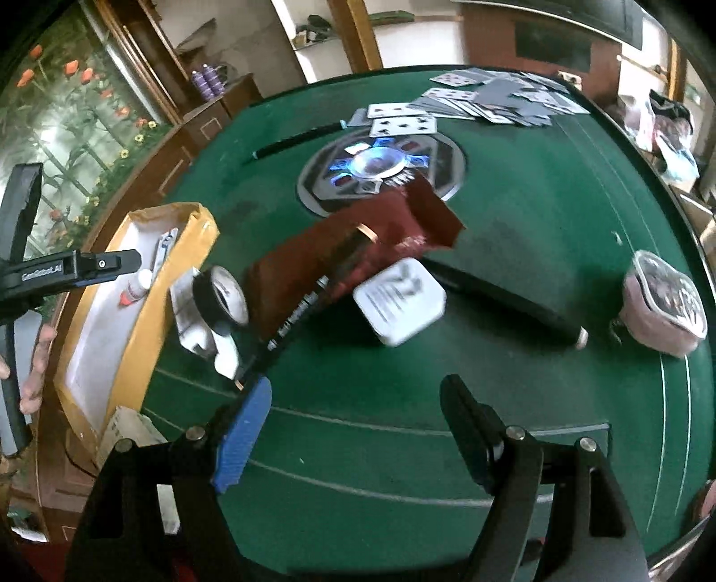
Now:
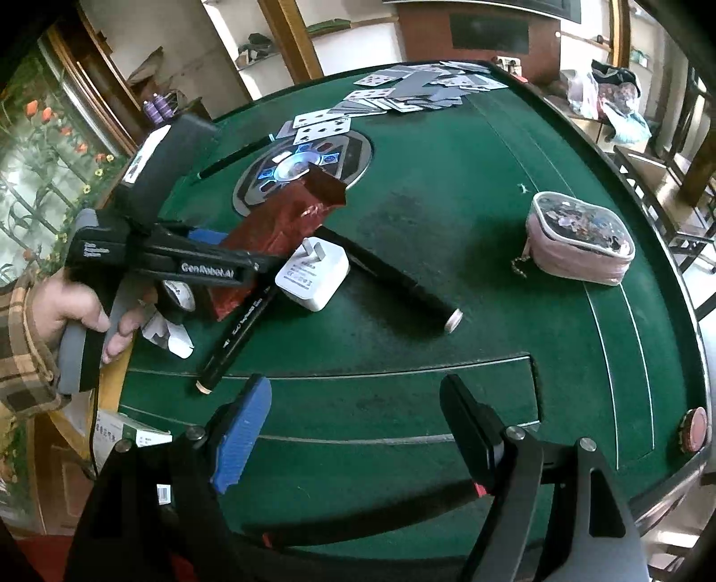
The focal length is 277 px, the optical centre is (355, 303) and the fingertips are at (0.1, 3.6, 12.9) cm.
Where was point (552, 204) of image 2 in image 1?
[649, 268]
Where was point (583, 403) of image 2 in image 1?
[639, 473]
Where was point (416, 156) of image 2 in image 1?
[512, 178]
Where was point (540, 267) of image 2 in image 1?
[631, 333]
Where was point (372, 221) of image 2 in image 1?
[472, 248]
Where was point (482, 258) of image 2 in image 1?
[581, 312]
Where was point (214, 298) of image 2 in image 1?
[278, 315]
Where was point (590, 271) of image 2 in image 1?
[672, 344]
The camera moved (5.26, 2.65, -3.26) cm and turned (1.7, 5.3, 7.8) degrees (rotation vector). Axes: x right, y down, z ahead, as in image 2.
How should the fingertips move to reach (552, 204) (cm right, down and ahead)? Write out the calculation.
In image 1: (649, 268)
Lens distortion: too large to triangulate
Depth ≈ 17.4 cm
Right of the camera ≈ 16.2 cm
Down from the camera ≈ -8.1 cm
From the fingertips = (right, down, depth) - fingertips = (16.2, -8.1, 17.4) - (0.1, 3.6, 12.9) = (16.1, -11.7, 4.5) cm
Would the fingertips close on that exact spot? no
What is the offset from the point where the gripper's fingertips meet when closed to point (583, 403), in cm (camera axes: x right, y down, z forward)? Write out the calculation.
In image 1: (639, 473)
Lens distortion: too large to triangulate
Depth ≈ 13.2 cm
Right of the camera ≈ 15.7 cm
Down from the camera ≈ 6.9 cm
From the fingertips = (right, down, depth) - fingertips = (15.7, 6.9, 13.2) - (0.1, 3.6, 12.9) = (15.6, 3.3, 0.3) cm
Would the fingertips close on that exact spot? no
